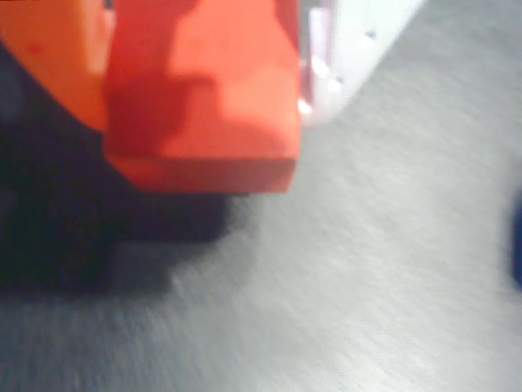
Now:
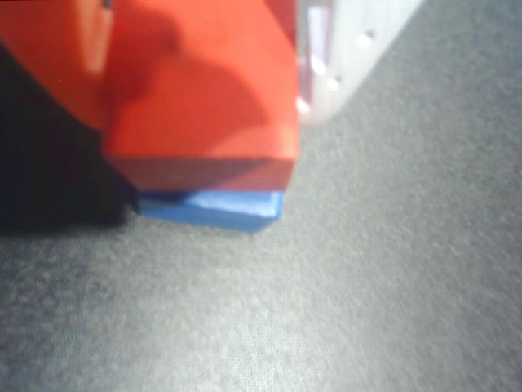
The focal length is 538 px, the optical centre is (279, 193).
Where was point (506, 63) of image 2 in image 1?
out of view
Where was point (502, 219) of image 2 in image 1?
out of view
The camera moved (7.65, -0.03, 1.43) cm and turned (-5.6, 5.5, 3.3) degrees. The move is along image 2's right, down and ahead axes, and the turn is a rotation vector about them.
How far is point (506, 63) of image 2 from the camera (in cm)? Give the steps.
Match in image 1: out of view, so can't triangulate
Estimated depth ≈ 9.9 cm
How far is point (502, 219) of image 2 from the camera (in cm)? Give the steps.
Match in image 1: out of view, so can't triangulate
Estimated depth ≈ 9.1 cm
